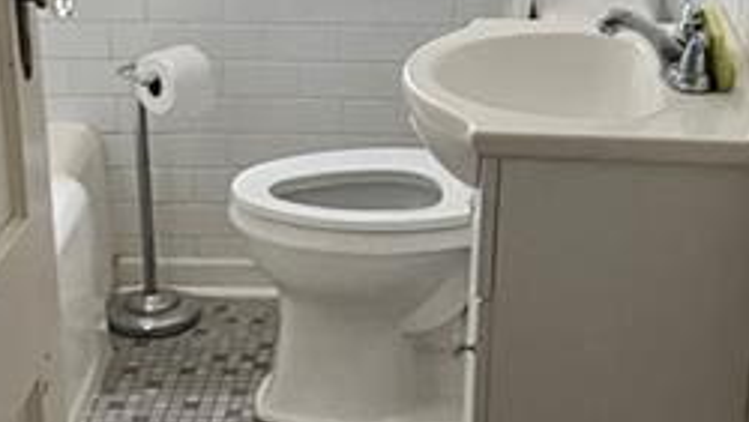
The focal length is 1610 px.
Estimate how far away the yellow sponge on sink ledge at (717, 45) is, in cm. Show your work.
Endpoints: (712, 6), (720, 95)
Actual size ≈ 10.9 cm
Apparent size = sqrt((720 - 712)^2 + (95 - 6)^2) = 89 px
Depth = focal length * actual size / apparent size = 1610 * 10.9 / 89 = 197.2 cm
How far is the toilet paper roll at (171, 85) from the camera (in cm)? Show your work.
Endpoints: (134, 98), (207, 54)
Actual size ≈ 16.4 cm
Apparent size = sqrt((207 - 134)^2 + (98 - 54)^2) = 85 px
Depth = focal length * actual size / apparent size = 1610 * 16.4 / 85 = 310.6 cm
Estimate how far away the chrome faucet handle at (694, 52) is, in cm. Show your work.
Endpoints: (698, 7), (698, 96)
Actual size ≈ 10.9 cm
Apparent size = 96 - 7 = 89 px
Depth = focal length * actual size / apparent size = 1610 * 10.9 / 89 = 197.2 cm
